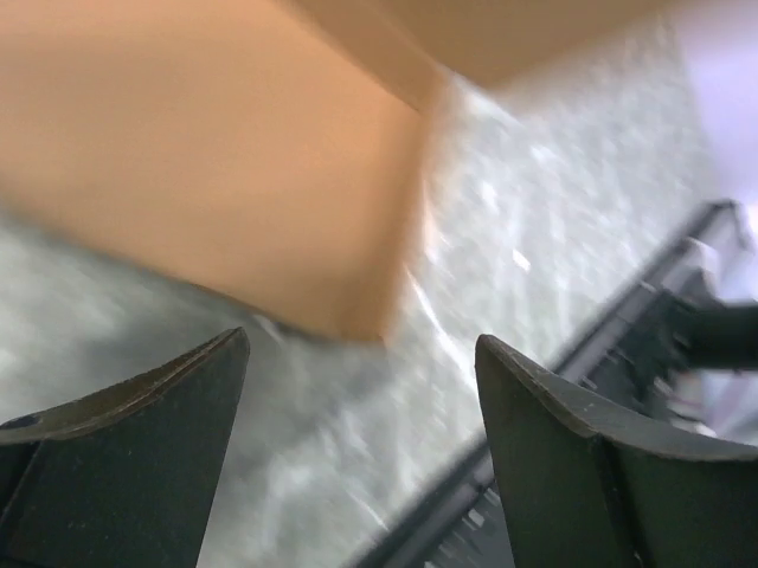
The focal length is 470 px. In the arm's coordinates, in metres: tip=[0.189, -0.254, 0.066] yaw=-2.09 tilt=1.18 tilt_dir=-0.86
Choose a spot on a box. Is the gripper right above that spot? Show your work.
Box: pixel (227, 144)
Going straight down, the gripper lands at: (281, 346)
Offset right in the image ≈ -0.030 m
Offset up in the image ≈ 0.079 m
Image right, in the arm's axes = (cos(yaw), sin(yaw)) = (cos(-2.09), sin(-2.09)) = (-0.496, -0.868)
Image up, in the arm's axes = (-sin(yaw), cos(yaw)) = (0.868, -0.496)
Move = offset right × image right + offset up × image up = -0.030 × (-0.496, -0.868) + 0.079 × (0.868, -0.496) = (0.083, -0.013) m
Target = tip + move = (0.189, -0.254) + (0.083, -0.013) = (0.272, -0.267) m
Length of the move = √(0.083² + (-0.013)²) = 0.084 m
Lined up (within 0.02 m)? 0.084 ≥ 0.02, so no
